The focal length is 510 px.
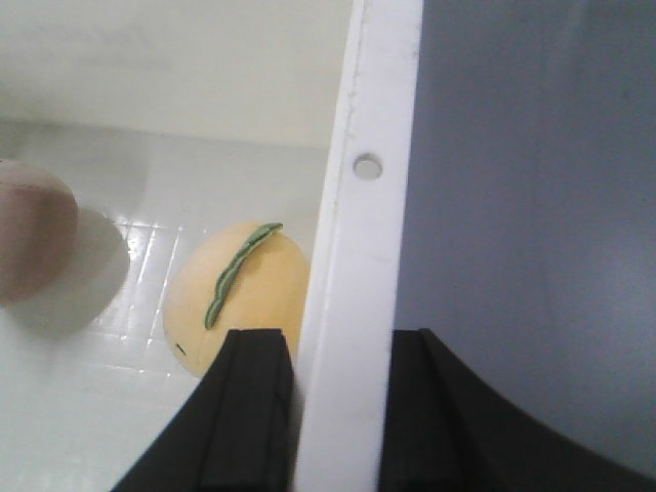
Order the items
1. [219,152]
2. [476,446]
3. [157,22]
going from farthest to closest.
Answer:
[219,152] → [157,22] → [476,446]

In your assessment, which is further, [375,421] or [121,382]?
[121,382]

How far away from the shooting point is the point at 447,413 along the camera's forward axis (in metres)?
0.083

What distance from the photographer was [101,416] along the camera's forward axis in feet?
0.987

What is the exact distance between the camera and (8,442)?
0.306 metres

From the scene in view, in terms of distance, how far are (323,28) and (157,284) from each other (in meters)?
0.191

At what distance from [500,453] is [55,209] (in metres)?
0.312

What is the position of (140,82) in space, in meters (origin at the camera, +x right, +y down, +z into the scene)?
(-0.114, -0.090, 0.312)

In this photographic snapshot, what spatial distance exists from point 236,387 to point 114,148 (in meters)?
0.323

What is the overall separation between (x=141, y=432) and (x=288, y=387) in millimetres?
238

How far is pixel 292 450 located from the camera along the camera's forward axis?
85 mm

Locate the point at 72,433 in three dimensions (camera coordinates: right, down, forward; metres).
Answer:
(-0.150, 0.120, 0.300)

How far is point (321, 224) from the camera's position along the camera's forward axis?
0.099m

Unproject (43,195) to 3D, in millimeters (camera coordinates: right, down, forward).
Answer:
(-168, -20, 302)

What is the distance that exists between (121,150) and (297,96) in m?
0.149

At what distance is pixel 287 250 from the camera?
0.263 m

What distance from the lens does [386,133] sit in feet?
0.341

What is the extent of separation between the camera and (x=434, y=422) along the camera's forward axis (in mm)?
82

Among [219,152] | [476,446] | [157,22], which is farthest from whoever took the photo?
[219,152]

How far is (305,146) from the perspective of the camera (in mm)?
354

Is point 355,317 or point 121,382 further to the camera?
point 121,382

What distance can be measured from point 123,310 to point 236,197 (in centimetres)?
10.2

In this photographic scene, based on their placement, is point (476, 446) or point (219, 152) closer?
point (476, 446)
